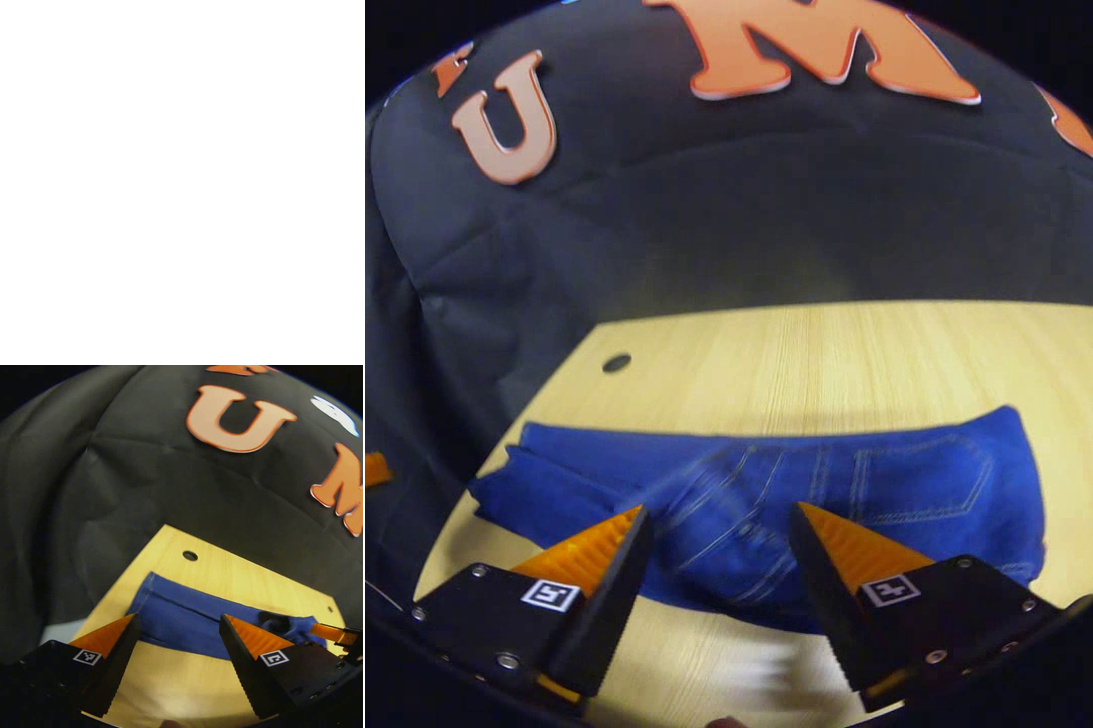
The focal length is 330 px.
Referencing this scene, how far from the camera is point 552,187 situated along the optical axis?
29.5 cm

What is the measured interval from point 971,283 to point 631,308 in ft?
1.546

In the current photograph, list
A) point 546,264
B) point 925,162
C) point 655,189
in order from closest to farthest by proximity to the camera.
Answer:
point 925,162, point 655,189, point 546,264

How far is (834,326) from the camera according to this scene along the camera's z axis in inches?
15.43

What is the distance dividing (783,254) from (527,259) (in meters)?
0.346

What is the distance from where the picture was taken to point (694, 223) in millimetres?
332

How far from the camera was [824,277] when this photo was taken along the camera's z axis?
1.200 feet

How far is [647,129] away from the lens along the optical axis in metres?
0.243

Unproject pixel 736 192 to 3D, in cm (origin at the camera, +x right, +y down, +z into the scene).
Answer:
(1.0, -20.1, 29.4)

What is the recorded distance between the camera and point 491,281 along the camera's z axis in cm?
38.4

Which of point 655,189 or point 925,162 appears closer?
point 925,162

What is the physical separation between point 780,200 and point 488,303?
0.458 m

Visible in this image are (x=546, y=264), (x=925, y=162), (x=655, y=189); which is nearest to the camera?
(x=925, y=162)

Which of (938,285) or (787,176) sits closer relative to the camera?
(787,176)

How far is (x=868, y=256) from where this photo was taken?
0.331 meters

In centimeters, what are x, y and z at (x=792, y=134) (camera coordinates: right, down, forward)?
(6.4, -24.5, 23.1)

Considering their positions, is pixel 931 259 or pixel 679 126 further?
pixel 931 259

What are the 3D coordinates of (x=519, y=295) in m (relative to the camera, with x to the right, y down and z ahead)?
(-0.315, -0.120, 0.412)

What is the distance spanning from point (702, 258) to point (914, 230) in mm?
251

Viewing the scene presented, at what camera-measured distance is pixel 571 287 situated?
41.8cm

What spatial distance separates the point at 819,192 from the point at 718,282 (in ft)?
0.584

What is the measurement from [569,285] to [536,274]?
2.29 inches

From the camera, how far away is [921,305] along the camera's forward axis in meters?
0.379
